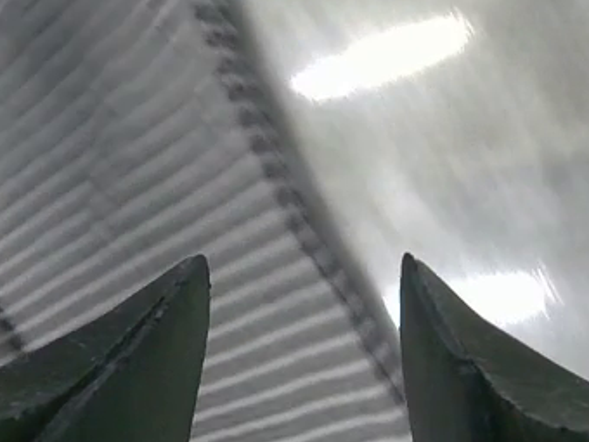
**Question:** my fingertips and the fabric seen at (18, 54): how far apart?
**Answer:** 0.194 m

